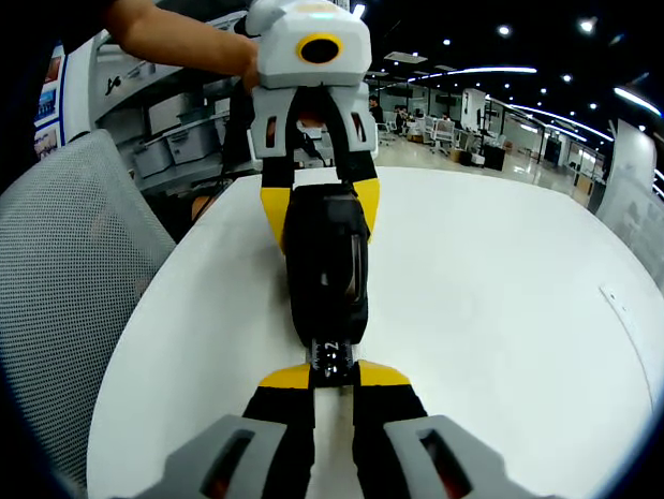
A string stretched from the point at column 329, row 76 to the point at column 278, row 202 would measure 9.6 cm.
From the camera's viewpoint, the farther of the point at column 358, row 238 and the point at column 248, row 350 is the point at column 248, row 350.
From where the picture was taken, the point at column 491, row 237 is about 24.1 cm away.
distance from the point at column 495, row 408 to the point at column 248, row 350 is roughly 16.7 cm
